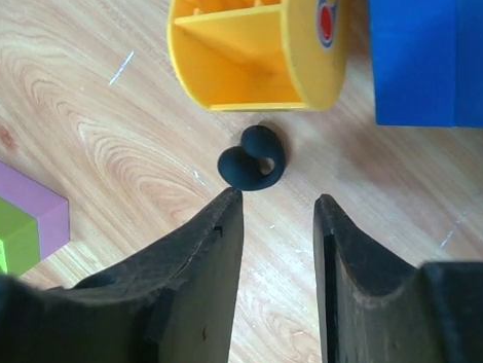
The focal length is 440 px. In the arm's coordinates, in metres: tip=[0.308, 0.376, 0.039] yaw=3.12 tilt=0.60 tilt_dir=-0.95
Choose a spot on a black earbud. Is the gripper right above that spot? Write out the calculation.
Black earbud: pixel (243, 161)
Spot straight below the gripper: (301, 171)
Gap right in the picture ≈ -0.019 m
Gap up in the picture ≈ 0.006 m
Picture right, in the arm's axes = (cos(yaw), sin(yaw)) = (cos(3.12), sin(3.12)) = (-1.000, 0.022)
Picture up, in the arm's axes = (-sin(yaw), cos(yaw)) = (-0.022, -1.000)
Move = gap right × picture right + gap up × picture up = -0.019 × (-1.000, 0.022) + 0.006 × (-0.022, -1.000) = (0.019, -0.006) m
Goal = tip + move = (0.308, 0.376) + (0.019, -0.006) = (0.327, 0.370) m
Length of the move = √(0.019² + (-0.006)²) = 0.01992 m
Lined up (within 0.02 m)? 0.01992 < 0.02, so yes
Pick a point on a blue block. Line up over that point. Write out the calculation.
Blue block: pixel (473, 5)
Spot straight below the gripper: (301, 171)
Gap right in the picture ≈ 0.055 m
Gap up in the picture ≈ 0.065 m
Picture right, in the arm's axes = (cos(yaw), sin(yaw)) = (cos(3.12), sin(3.12)) = (-1.000, 0.022)
Picture up, in the arm's axes = (-sin(yaw), cos(yaw)) = (-0.022, -1.000)
Move = gap right × picture right + gap up × picture up = 0.055 × (-1.000, 0.022) + 0.065 × (-0.022, -1.000) = (-0.056, -0.064) m
Goal = tip + move = (0.308, 0.376) + (-0.056, -0.064) = (0.252, 0.312) m
Length of the move = √((-0.056)² + (-0.064)²) = 0.085 m
Lined up already (within 0.02 m)? 0.085 ≥ 0.02, so no
